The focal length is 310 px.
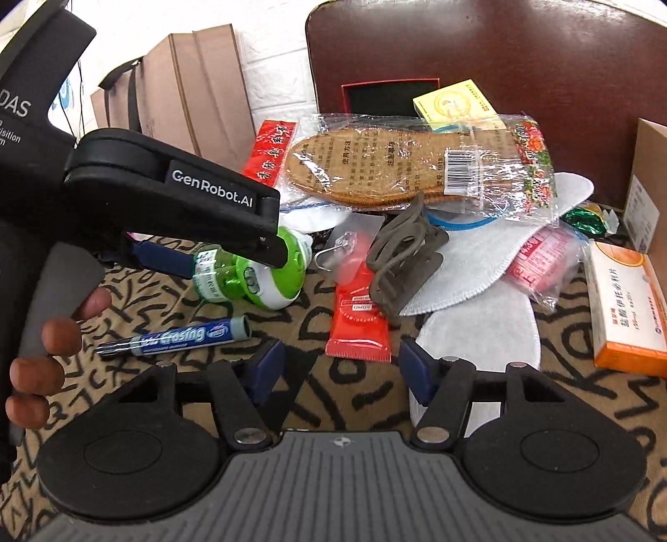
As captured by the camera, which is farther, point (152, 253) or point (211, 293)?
point (211, 293)

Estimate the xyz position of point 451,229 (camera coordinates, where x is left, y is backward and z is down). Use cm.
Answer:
(-8.6, -23.4, -3.2)

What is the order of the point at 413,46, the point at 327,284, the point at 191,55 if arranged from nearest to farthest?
the point at 327,284, the point at 413,46, the point at 191,55

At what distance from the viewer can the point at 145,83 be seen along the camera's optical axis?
31.8cm

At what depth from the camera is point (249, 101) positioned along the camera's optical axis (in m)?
0.411

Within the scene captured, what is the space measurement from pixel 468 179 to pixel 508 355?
0.128 m

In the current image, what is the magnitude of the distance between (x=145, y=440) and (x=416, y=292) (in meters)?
0.181

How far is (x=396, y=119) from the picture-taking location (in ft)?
0.818

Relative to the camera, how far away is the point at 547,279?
177 millimetres

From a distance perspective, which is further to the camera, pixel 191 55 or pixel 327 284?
pixel 191 55

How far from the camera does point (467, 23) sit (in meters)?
0.218

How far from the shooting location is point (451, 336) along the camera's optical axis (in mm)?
173

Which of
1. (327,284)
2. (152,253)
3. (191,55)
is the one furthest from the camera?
(191,55)

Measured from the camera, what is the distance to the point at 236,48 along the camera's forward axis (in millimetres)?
351

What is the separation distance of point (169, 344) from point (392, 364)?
15.1cm

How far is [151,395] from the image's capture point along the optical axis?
7.2 cm

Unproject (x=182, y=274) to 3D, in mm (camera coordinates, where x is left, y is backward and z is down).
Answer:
(115, -206, 3)

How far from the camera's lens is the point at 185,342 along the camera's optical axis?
0.192 m

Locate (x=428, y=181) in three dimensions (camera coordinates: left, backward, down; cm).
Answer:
(-6.5, -22.4, -6.7)

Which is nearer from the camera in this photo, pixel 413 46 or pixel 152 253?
pixel 152 253

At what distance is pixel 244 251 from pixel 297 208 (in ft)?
0.369

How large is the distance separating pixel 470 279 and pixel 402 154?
11.3cm

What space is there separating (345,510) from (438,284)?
0.179 meters
